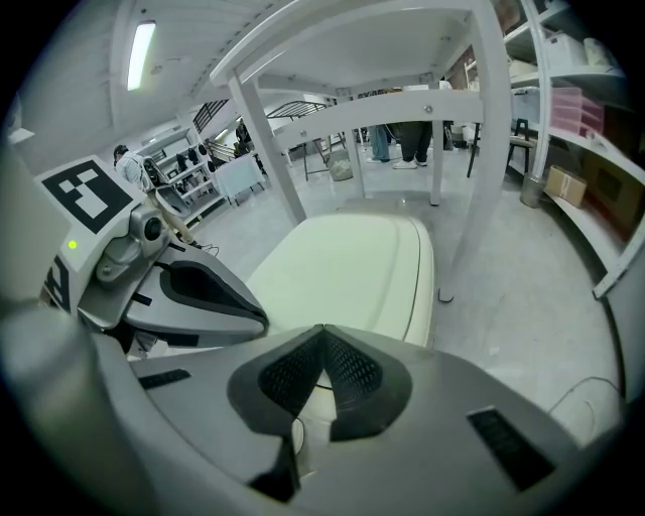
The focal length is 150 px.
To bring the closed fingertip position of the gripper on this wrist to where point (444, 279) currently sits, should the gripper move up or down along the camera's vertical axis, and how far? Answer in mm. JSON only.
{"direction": "down", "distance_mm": 57}

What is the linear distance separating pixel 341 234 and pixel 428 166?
1.970m

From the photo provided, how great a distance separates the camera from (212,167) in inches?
101.53

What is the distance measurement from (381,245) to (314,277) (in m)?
0.082

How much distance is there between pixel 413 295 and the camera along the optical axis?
12.5 centimetres

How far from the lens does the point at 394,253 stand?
16.0 cm

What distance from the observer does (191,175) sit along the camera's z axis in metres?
2.619

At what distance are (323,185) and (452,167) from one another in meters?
1.545

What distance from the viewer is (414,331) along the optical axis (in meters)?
0.106

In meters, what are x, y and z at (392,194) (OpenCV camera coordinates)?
(0.538, -0.472, 1.136)

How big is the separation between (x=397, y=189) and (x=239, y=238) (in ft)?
4.912

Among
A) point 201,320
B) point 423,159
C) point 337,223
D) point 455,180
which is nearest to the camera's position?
point 201,320

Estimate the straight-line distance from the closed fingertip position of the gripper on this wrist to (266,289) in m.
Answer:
0.090

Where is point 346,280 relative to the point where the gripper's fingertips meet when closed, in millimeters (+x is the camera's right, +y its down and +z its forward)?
(27, -24, 44)

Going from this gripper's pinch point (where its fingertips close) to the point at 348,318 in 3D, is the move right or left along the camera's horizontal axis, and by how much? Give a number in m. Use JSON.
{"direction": "right", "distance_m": 0.027}

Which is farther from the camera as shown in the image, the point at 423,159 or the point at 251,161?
the point at 251,161

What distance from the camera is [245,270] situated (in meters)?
0.920

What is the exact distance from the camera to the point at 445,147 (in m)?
1.956

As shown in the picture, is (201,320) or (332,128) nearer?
(201,320)

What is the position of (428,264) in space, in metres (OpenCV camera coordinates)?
(0.112, 0.014, 0.147)

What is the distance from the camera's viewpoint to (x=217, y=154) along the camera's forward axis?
5169 millimetres

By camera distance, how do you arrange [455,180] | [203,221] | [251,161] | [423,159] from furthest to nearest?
[203,221] > [251,161] > [423,159] > [455,180]

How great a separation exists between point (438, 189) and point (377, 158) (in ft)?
4.993

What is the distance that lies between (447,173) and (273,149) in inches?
67.17

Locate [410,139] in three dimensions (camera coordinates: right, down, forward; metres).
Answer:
(0.911, -1.215, 1.294)

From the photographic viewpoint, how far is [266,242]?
1.119m

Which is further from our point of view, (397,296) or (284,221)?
(284,221)
